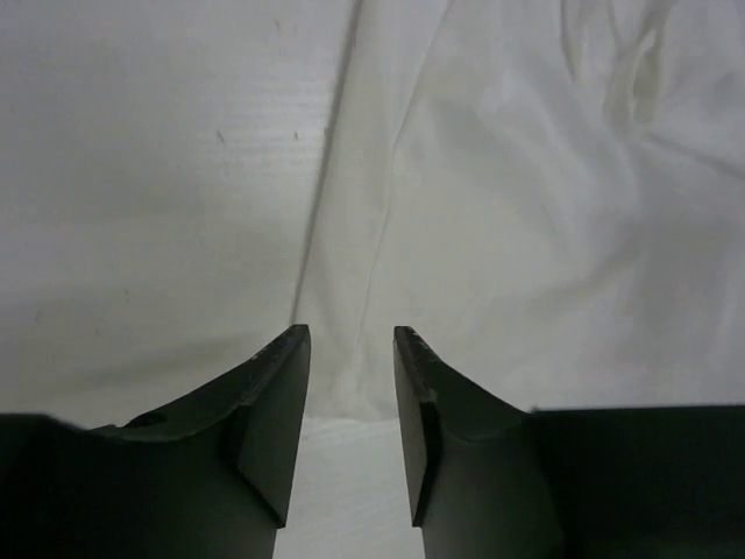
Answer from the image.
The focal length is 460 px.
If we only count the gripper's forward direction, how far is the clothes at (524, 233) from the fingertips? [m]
Approx. 0.089 meters
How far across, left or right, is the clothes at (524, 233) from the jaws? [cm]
8.9 centimeters to the right
